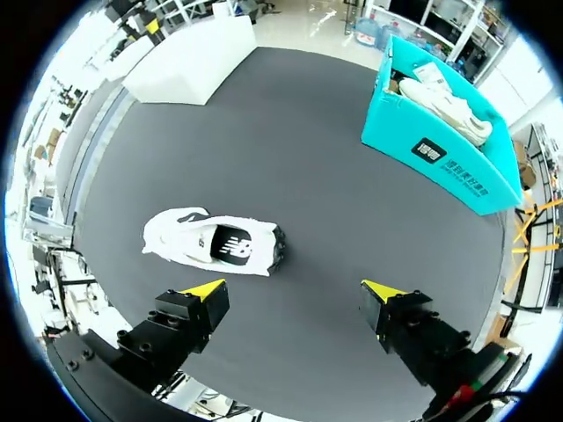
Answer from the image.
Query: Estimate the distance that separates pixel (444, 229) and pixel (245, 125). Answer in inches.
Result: Just about 20 inches.
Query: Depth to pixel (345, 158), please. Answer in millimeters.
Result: Roughly 343 millimeters.
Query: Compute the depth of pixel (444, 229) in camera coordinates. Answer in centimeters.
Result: Pixel (444, 229) sits about 31 centimeters away.
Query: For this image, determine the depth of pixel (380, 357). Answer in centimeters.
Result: 28 centimeters or so.
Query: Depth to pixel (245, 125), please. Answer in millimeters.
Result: Roughly 366 millimeters from the viewpoint.
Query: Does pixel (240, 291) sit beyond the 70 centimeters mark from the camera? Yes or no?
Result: No
